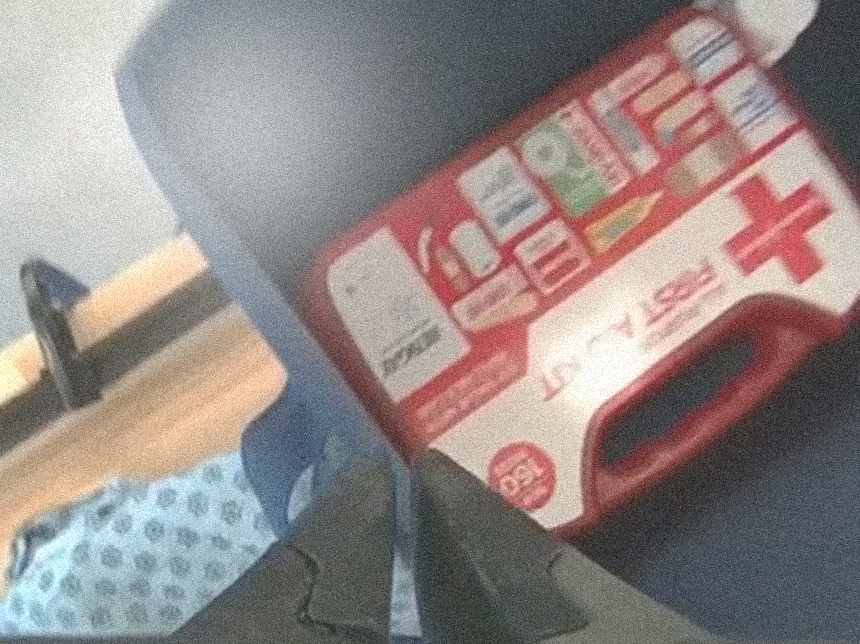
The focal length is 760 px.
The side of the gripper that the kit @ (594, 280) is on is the right.
